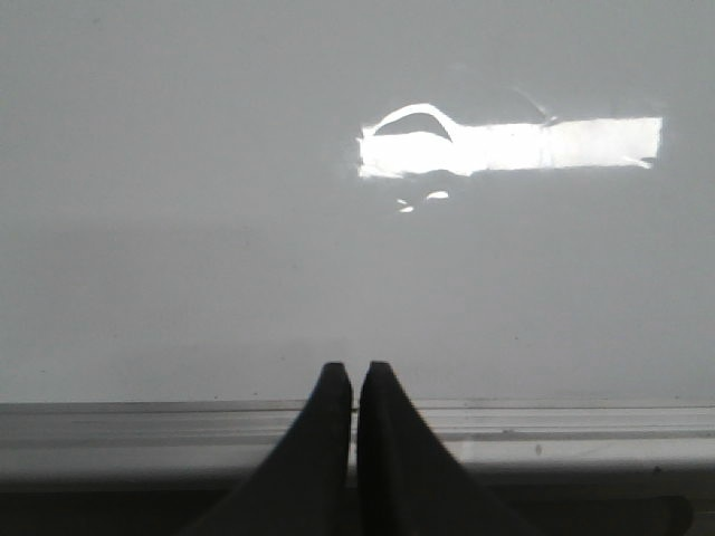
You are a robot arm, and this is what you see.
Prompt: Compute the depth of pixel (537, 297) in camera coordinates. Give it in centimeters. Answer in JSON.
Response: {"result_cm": 17.2}

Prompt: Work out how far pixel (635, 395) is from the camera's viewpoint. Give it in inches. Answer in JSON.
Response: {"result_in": 6.6}

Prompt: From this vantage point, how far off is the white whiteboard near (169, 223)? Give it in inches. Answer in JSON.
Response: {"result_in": 6.7}

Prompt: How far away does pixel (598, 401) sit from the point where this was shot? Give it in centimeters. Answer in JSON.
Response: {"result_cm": 16.1}

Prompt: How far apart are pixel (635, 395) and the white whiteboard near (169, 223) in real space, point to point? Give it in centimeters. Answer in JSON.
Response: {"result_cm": 15.1}

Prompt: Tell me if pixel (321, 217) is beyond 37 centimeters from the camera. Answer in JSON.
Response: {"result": false}

